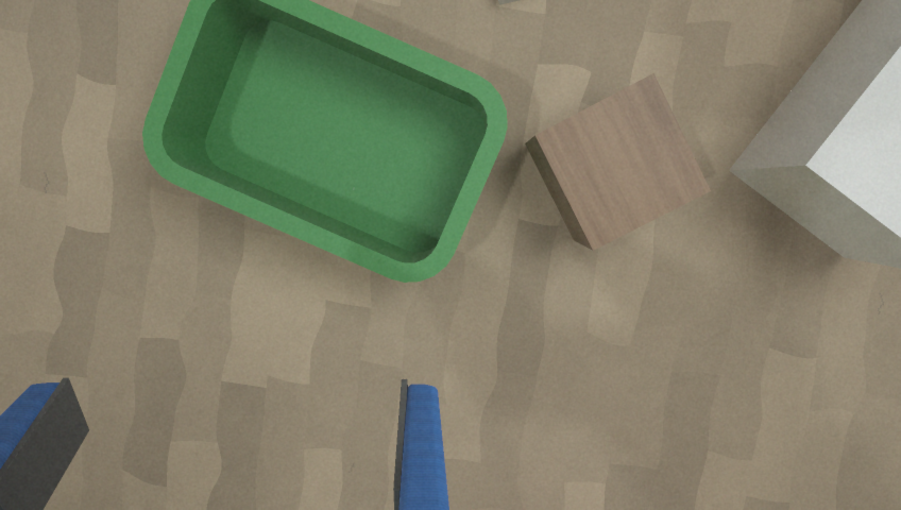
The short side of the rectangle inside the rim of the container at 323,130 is 59 mm.
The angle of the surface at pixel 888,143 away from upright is 90 degrees.
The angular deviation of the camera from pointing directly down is 6 degrees.
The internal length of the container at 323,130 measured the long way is 97 mm.
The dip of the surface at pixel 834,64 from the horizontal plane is 90 degrees.
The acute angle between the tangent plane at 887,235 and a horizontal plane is 89 degrees.
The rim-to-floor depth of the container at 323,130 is 36 mm.
